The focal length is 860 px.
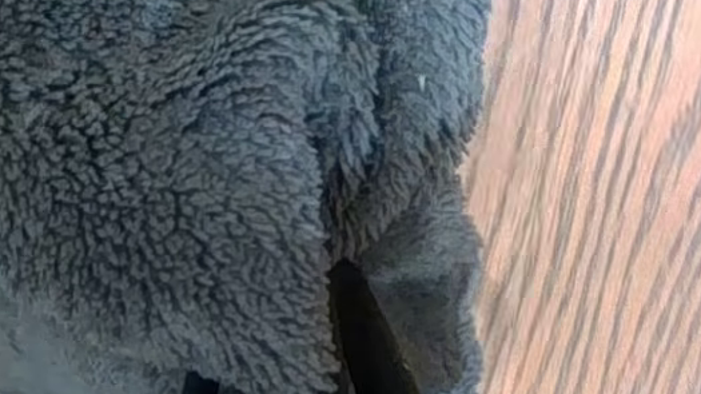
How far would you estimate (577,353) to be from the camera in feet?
0.892

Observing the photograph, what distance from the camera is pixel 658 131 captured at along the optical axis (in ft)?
0.787

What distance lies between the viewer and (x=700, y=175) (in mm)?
250

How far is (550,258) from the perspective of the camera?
0.252 meters

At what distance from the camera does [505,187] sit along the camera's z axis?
23.8 cm
